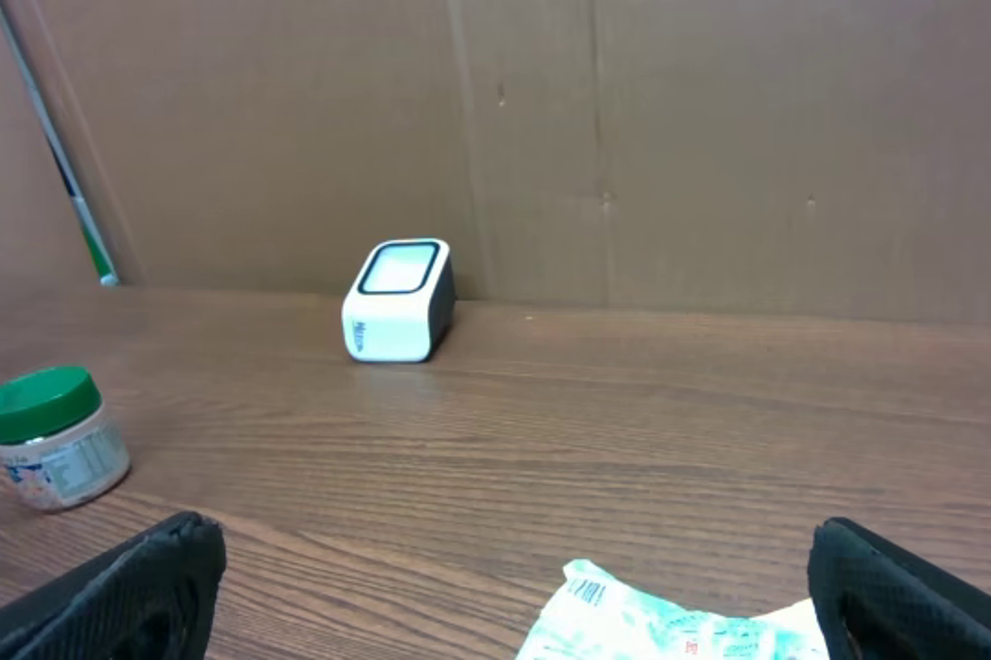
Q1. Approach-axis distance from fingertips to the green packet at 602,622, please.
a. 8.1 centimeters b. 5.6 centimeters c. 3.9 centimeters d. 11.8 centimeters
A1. d. 11.8 centimeters

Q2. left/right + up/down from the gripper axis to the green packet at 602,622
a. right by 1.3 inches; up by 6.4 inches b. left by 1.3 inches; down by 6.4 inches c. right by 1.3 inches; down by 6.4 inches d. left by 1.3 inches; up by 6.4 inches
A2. c. right by 1.3 inches; down by 6.4 inches

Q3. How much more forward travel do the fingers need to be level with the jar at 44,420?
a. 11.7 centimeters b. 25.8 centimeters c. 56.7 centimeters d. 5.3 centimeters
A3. b. 25.8 centimeters

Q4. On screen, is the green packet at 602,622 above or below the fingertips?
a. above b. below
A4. b. below

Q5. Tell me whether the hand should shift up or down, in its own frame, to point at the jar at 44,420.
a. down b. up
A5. a. down

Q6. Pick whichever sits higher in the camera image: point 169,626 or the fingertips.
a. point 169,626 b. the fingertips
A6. b. the fingertips

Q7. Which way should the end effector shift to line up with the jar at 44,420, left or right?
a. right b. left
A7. b. left

